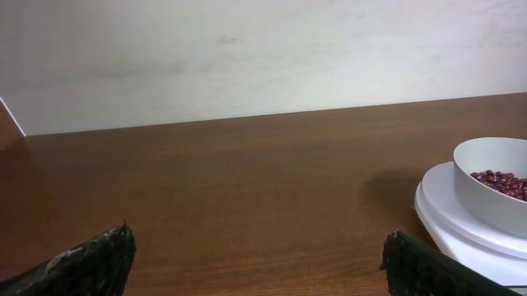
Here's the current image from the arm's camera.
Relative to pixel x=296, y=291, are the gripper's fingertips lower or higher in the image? higher
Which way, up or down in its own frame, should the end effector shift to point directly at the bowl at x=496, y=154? down
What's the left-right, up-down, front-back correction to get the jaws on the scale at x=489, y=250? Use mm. 208mm to the right / 119mm down / 107mm forward
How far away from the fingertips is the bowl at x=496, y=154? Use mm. 338mm
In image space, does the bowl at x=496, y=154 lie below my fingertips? no
